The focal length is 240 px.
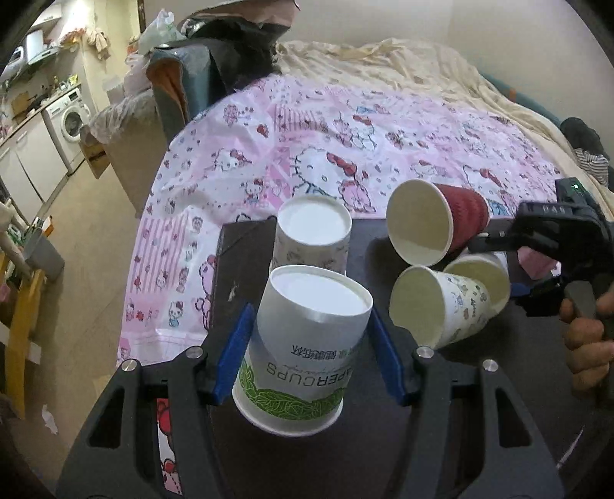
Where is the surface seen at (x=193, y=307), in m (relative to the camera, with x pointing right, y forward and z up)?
(-0.104, 0.190, -0.055)

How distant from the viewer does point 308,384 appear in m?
0.090

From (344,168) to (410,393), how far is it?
0.312m

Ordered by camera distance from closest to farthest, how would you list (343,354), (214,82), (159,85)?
(343,354) < (159,85) < (214,82)

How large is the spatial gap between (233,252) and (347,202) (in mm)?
153

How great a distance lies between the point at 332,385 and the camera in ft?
0.311

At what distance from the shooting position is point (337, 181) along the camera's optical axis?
12.33 inches

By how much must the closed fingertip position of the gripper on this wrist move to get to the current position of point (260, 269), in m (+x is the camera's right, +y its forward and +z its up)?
(-0.045, 0.089, 0.013)

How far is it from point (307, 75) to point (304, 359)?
3.208ft

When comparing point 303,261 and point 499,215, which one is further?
point 499,215

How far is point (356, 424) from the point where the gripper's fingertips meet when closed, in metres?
0.103

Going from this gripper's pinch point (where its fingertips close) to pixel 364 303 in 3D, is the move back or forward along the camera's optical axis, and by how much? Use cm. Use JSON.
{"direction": "back", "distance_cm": 3.1}

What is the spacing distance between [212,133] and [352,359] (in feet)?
1.225

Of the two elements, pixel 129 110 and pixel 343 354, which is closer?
pixel 343 354

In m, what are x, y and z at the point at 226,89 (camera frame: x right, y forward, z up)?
(-0.185, 0.420, 0.351)

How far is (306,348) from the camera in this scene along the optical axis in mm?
88

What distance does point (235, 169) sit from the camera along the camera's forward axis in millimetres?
298

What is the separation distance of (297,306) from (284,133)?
0.389 m

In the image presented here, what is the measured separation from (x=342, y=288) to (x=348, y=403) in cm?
10.7

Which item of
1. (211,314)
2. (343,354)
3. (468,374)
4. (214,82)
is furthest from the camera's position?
(214,82)

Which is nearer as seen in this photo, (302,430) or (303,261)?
(302,430)

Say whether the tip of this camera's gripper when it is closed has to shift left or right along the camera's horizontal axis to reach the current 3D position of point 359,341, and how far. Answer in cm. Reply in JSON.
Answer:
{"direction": "right", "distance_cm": 2.3}

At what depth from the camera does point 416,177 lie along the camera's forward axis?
0.351 meters

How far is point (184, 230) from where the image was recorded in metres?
0.247

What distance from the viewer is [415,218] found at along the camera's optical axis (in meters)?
0.208

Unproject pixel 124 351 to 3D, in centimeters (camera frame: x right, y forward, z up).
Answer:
(-19.3, 17.3, -11.0)

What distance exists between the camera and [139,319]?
19.4cm
